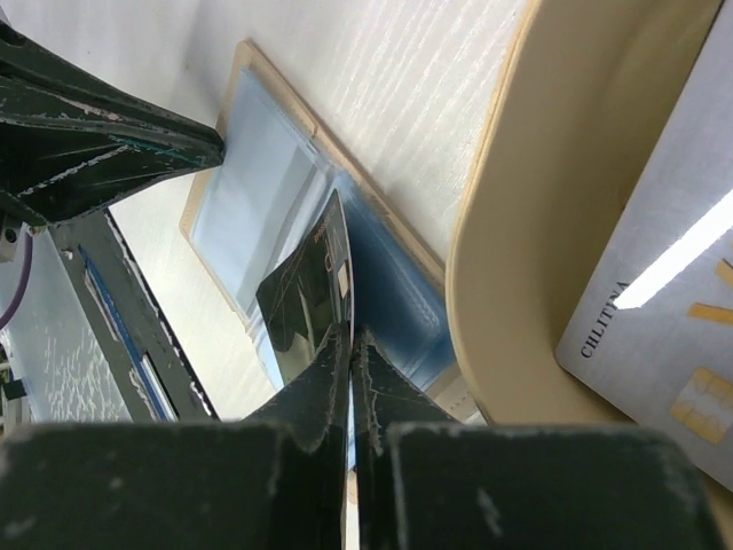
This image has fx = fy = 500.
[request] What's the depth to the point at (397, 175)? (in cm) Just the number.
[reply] 15.1
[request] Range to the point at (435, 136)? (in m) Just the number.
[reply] 0.139
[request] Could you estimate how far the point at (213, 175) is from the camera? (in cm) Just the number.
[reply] 22.4
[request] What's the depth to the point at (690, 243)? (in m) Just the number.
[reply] 0.083
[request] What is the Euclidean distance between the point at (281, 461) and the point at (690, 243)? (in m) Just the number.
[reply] 0.079
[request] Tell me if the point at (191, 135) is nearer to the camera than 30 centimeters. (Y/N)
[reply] Y
